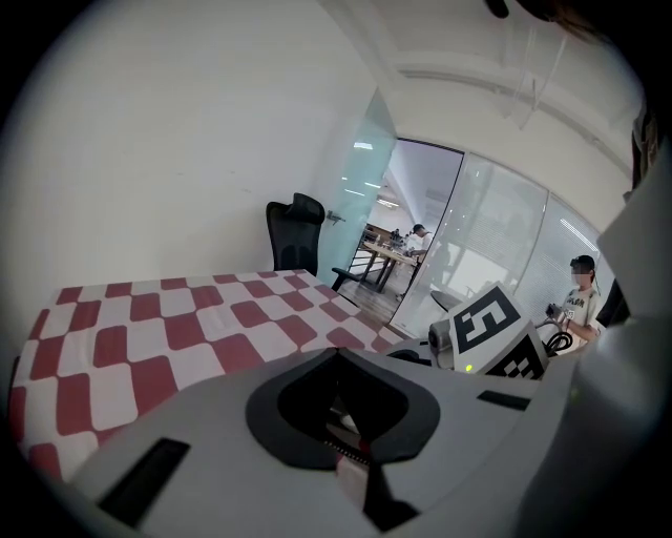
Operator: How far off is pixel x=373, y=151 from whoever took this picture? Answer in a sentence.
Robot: Its depth is about 1.47 metres.
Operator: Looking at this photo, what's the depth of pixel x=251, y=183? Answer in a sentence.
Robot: It's about 0.81 metres away.
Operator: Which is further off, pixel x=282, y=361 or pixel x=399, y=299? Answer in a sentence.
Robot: Pixel x=399, y=299 is more distant.
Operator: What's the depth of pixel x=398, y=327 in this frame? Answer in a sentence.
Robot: I'd estimate 2.03 metres.
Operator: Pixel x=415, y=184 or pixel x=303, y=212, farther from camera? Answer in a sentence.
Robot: The farther one is pixel x=415, y=184.
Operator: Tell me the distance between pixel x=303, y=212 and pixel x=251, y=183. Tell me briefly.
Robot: Looks like 0.38 metres.
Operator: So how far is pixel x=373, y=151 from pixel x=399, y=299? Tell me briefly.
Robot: ~2.47 metres
